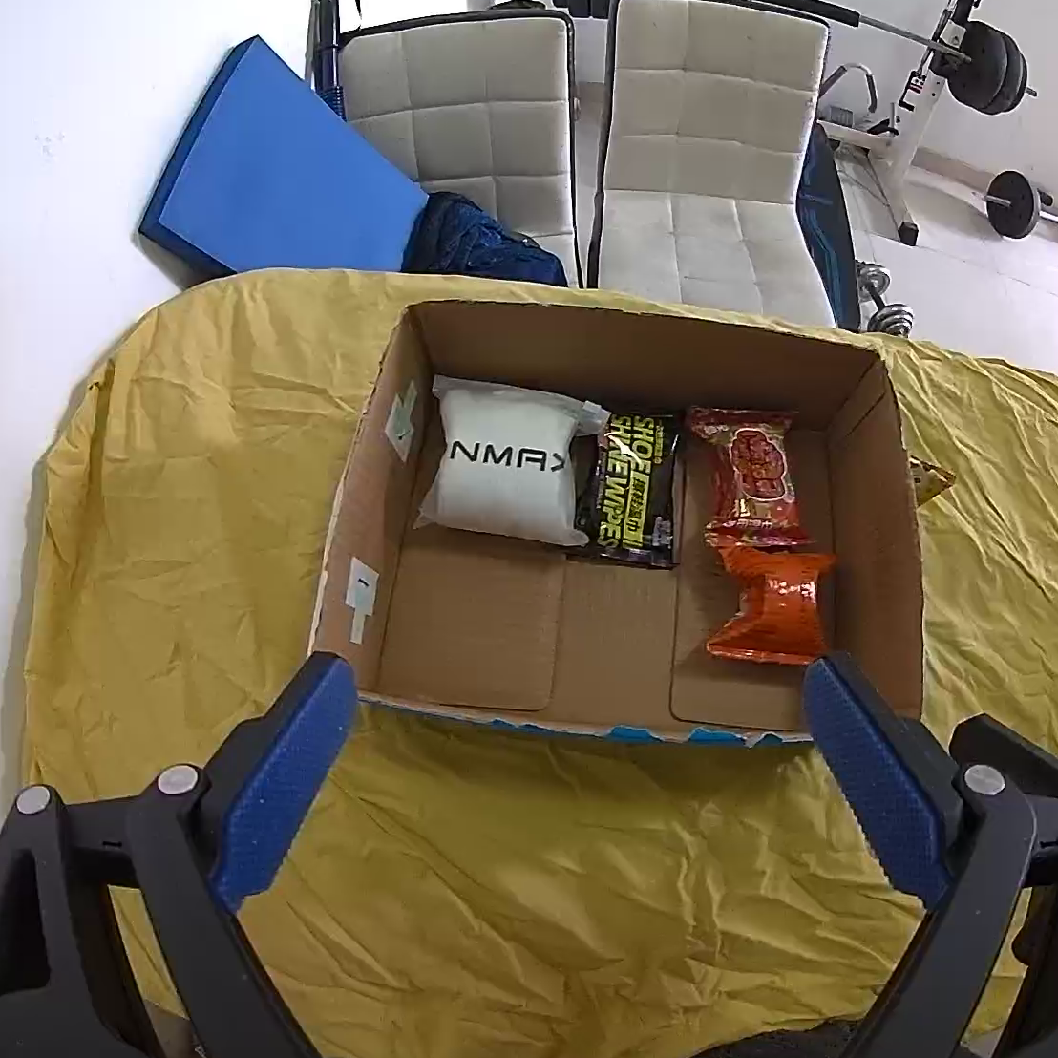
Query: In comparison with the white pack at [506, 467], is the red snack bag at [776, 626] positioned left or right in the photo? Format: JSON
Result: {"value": "right"}
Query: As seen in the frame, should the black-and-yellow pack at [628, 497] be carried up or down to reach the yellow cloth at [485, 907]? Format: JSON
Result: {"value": "down"}
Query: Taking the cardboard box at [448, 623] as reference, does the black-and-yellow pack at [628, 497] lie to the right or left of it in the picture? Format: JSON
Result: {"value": "right"}
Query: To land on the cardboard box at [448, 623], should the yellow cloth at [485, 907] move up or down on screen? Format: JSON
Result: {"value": "up"}
